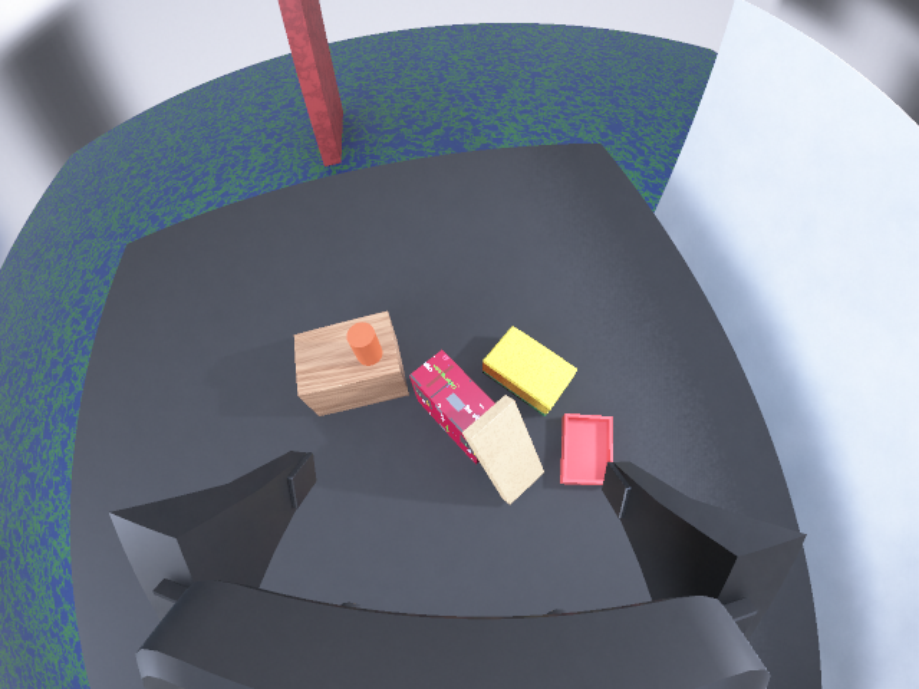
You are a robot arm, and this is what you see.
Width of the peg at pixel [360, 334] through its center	3 cm
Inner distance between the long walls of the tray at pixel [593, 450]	5 cm
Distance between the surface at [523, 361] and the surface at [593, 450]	13 cm
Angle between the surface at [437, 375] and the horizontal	0°
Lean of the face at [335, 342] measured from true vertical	90°
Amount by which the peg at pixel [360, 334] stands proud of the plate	4 cm
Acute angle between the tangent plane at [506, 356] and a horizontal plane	0°
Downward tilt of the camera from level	62°
